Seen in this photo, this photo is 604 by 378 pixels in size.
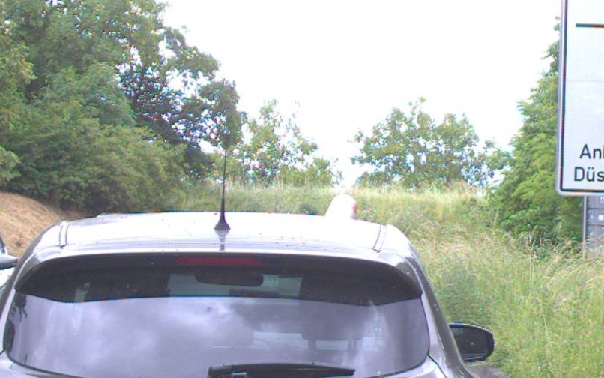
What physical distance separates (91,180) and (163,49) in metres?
9.70

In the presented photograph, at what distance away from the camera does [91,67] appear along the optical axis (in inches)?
2943

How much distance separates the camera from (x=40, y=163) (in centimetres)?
7090

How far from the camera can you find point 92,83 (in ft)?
244

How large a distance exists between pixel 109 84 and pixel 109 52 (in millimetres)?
3217

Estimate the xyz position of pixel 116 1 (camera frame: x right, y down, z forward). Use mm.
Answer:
(-5464, -5490, 75934)

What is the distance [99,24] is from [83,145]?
5.69 meters

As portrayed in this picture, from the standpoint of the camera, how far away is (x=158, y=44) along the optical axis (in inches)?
3153

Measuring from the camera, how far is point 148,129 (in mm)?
73553

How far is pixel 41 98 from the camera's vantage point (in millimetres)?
71244

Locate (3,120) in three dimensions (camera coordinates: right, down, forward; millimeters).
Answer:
(-6873, -1560, 59296)

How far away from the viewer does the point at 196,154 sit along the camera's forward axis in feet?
248

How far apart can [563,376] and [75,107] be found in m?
53.2

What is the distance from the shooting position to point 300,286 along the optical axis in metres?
7.34

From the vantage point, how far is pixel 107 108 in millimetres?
74011

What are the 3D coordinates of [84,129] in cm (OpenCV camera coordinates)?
(-607, -165, 7175)
